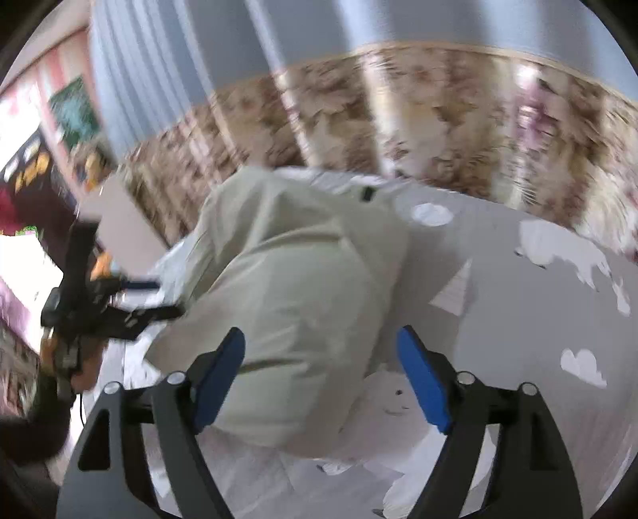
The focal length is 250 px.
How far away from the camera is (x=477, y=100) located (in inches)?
11.55

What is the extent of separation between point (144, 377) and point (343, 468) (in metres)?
0.272

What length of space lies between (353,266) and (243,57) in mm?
555

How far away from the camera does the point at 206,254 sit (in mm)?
250

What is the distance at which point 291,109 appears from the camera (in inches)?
17.14

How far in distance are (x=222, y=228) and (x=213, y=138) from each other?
2.001 feet

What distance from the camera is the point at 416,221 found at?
12.57 inches

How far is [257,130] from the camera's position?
0.547m

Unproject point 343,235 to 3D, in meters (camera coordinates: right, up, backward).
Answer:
(0.020, 0.022, -0.201)

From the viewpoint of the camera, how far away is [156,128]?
0.900 meters

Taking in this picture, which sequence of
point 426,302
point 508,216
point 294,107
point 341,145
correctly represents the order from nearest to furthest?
1. point 426,302
2. point 508,216
3. point 294,107
4. point 341,145

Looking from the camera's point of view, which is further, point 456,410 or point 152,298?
point 152,298

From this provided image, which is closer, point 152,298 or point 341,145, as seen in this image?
point 152,298

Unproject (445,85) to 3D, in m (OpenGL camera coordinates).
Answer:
(0.201, 0.282, -0.279)

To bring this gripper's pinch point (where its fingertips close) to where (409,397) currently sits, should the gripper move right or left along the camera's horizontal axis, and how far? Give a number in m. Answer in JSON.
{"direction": "right", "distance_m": 0.074}

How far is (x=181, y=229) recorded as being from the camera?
54.43 inches

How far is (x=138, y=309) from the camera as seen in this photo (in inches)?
7.14

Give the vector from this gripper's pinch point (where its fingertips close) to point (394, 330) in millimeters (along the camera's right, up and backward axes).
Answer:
(70, -29, -92)

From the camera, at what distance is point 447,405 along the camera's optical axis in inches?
2.40

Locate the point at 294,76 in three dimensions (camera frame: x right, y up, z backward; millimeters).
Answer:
(-49, 364, -380)

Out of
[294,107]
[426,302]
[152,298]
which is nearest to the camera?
[426,302]

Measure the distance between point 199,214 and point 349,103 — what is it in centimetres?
121.2

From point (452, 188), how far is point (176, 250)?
56.8 cm

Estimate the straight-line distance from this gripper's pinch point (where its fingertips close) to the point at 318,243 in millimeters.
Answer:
87

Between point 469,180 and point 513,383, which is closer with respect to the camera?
point 513,383

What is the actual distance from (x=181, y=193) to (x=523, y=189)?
1.525 m

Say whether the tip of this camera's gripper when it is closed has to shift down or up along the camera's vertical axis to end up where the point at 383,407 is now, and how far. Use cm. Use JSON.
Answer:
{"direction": "down", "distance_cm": 8.2}
